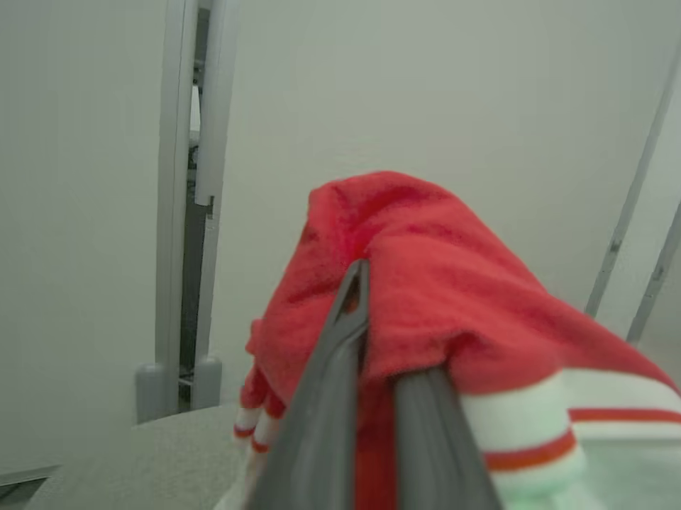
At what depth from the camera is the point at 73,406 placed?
52.0 centimetres

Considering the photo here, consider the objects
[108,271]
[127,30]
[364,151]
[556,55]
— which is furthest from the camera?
[556,55]

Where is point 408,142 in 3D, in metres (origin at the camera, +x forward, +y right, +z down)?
(0.595, 0.118, -0.197)

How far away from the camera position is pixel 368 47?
51.5 centimetres

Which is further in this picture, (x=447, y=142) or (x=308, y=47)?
(x=447, y=142)

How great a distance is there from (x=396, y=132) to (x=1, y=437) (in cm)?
72.4

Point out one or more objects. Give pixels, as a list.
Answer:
- garment (466, 312)

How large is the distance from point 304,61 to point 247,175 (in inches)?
7.03

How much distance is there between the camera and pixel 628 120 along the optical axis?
83.0 cm

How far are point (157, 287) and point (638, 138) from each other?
1.208m

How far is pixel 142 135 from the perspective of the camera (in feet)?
1.473

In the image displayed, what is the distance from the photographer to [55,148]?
0.420 m

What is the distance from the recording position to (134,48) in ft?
1.369

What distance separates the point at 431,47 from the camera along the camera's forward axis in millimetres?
553

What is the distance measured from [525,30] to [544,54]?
0.243 feet

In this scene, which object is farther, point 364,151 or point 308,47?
point 364,151

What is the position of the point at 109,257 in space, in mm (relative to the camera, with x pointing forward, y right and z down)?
(479, -301, 3)

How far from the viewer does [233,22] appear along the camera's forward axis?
0.443 m
